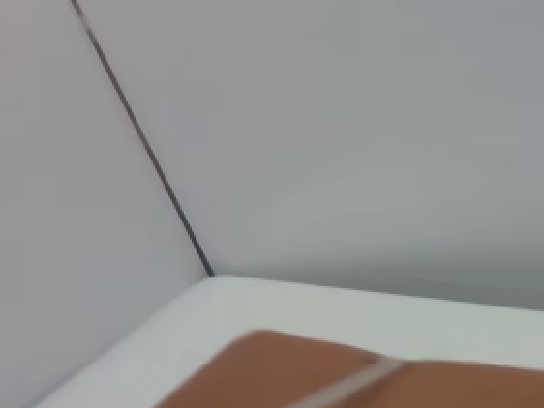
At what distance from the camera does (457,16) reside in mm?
703

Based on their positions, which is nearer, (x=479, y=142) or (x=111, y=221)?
(x=479, y=142)

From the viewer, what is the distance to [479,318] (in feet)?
2.386

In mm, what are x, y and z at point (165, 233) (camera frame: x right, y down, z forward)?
(-91, 25, 1000)

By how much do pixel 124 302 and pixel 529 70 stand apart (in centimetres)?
43.2

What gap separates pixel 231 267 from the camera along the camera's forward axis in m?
0.991

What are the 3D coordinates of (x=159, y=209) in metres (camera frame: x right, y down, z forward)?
(-0.096, 0.005, 0.997)

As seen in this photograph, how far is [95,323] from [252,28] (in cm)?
29.3

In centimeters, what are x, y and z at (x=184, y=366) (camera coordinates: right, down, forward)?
(-6.3, 11.8, 84.7)

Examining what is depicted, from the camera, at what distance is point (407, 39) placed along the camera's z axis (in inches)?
29.03

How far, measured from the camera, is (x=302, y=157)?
85.9 centimetres

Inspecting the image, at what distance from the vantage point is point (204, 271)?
3.374ft

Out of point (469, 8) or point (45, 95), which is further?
point (45, 95)

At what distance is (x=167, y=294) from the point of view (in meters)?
1.004

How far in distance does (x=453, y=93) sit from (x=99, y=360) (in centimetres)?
38.6

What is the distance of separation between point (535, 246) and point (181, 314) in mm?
318

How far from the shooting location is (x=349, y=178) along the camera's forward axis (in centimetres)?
83.7

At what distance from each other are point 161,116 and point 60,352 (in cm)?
20.7

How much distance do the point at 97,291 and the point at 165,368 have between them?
0.435 feet

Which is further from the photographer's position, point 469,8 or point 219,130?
point 219,130

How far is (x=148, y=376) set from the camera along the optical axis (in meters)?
0.862
